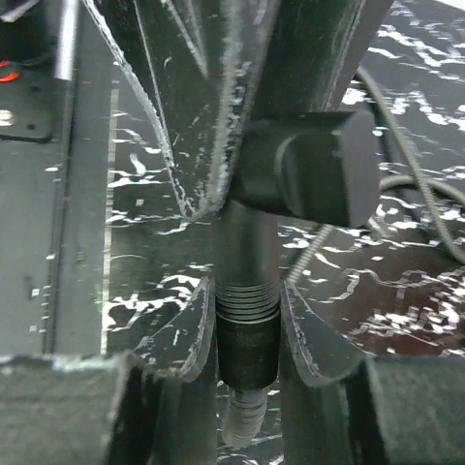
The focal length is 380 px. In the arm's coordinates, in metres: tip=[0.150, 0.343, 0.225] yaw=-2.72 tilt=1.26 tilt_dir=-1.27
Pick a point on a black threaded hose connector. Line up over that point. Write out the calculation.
Black threaded hose connector: at (247, 335)
Where the gripper would land: (253, 286)
Gap right in the image: about -0.012 m
Gap up in the image: about -0.023 m
Image right, in the arm's axes = (cos(yaw), sin(yaw)) = (cos(-2.72), sin(-2.72)) = (-0.912, -0.409)
Image up, in the arm's axes = (-sin(yaw), cos(yaw)) = (0.409, -0.912)
Move = gap right * image right + gap up * image up = -0.012 * (-0.912, -0.409) + (-0.023) * (0.409, -0.912) = (0.002, 0.026) m
Goal = tip + move = (0.150, 0.343) + (0.002, 0.026) = (0.152, 0.369) m
Distance to move = sqrt(0.002^2 + 0.026^2) = 0.026 m
Lined up already (within 0.02 m)? 0.026 >= 0.02, so no
